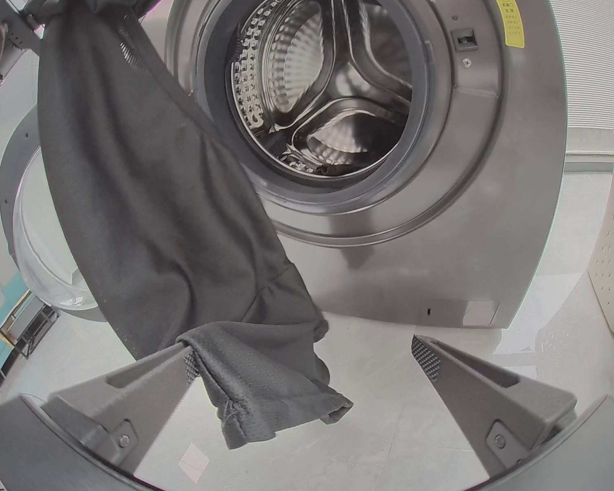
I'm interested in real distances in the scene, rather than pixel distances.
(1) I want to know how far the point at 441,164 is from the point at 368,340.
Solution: roughly 374 mm
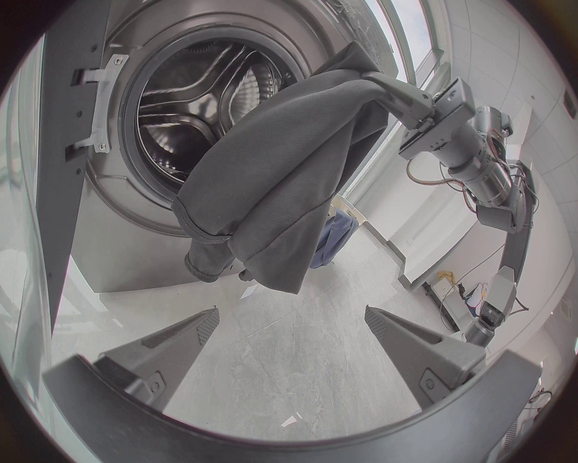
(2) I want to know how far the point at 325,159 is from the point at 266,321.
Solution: roughly 541 mm
